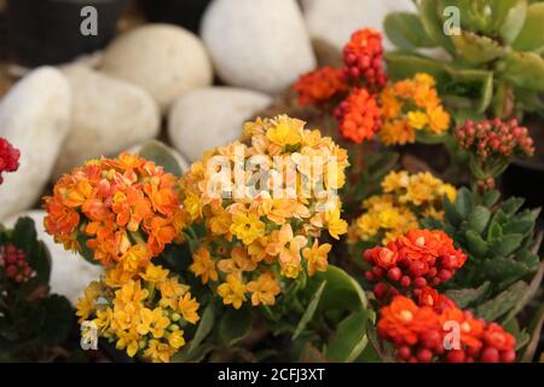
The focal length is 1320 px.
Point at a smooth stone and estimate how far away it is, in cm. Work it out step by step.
Pixel: (160, 61)
Edges: (104, 52), (212, 70)
Apparent span = sqrt((212 - 104)**2 + (70 - 52)**2) = 109 px
Actual span ~ 8.1 cm
Distance = focal length * actual span / apparent span = 1320 * 8.1 / 109 = 98.1 cm
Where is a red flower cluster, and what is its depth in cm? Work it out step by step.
Pixel: (443, 334)
Edges: (378, 321), (514, 348)
Apparent span = sqrt((514 - 378)**2 + (348 - 321)**2) = 139 px
Actual span ~ 5.6 cm
Distance = focal length * actual span / apparent span = 1320 * 5.6 / 139 = 53.2 cm
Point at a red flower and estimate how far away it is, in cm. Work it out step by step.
Pixel: (365, 58)
Edges: (360, 30), (372, 88)
Apparent span = sqrt((372 - 360)**2 + (88 - 30)**2) = 59 px
Actual span ~ 3.3 cm
Distance = focal length * actual span / apparent span = 1320 * 3.3 / 59 = 73.8 cm
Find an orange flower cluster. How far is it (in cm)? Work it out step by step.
Pixel: (116, 211)
Edges: (45, 207), (184, 214)
Apparent span = sqrt((184 - 45)**2 + (214 - 207)**2) = 139 px
Actual span ~ 6.1 cm
Distance = focal length * actual span / apparent span = 1320 * 6.1 / 139 = 57.9 cm
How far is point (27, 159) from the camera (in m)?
0.839
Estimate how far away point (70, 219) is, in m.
0.581
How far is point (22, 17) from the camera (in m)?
1.007
